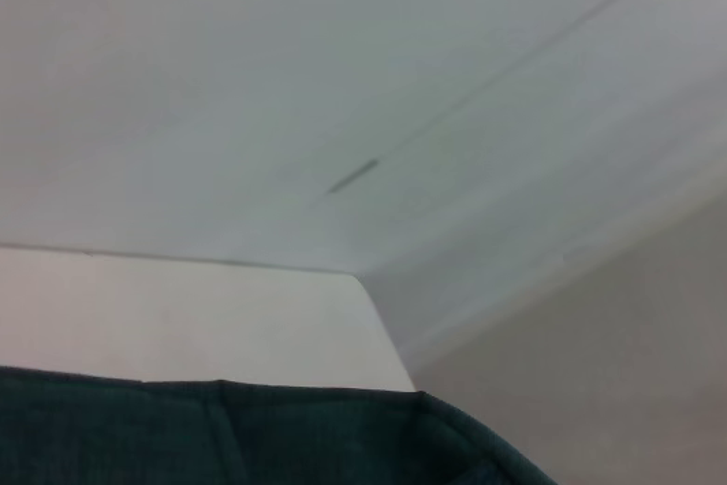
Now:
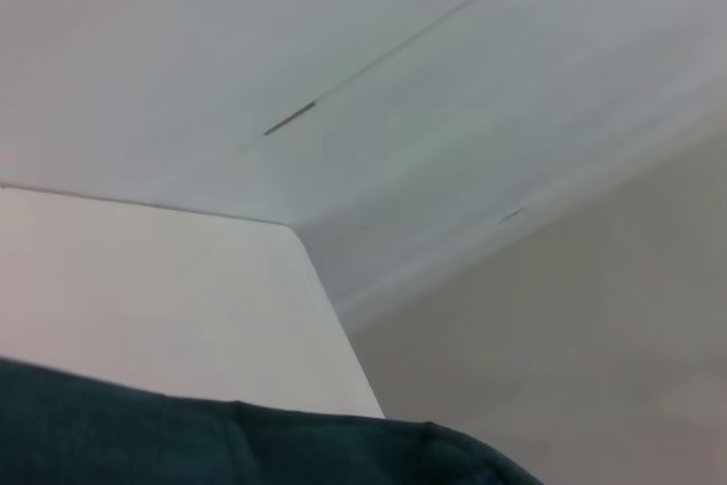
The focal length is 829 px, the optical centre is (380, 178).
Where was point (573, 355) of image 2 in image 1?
[643, 392]
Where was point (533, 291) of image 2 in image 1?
[599, 327]
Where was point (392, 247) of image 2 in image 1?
[455, 289]
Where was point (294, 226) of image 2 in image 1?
[359, 274]
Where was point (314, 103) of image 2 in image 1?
[376, 160]
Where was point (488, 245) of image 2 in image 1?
[551, 282]
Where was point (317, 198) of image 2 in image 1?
[380, 247]
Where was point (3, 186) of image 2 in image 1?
[89, 253]
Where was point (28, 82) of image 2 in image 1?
[113, 160]
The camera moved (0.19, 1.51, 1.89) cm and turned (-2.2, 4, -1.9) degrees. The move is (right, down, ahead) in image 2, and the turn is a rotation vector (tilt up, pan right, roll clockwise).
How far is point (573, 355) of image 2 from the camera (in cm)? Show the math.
Same point in image 1: (643, 392)
Lens distortion: small
Corrected for the turn = (643, 392) rotated by (2.2, -4, 1.9) degrees = (572, 362)
Disparity in y = 362 − 355 = 7 px, too small to triangulate
Depth by eye ≈ 156.6 cm
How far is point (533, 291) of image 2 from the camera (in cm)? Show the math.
Same point in image 1: (599, 327)
Lens distortion: small
Corrected for the turn = (599, 327) rotated by (2.2, -4, 1.9) degrees = (533, 298)
Disparity in y = 298 − 291 = 7 px, too small to triangulate
Depth by eye ≈ 159.5 cm
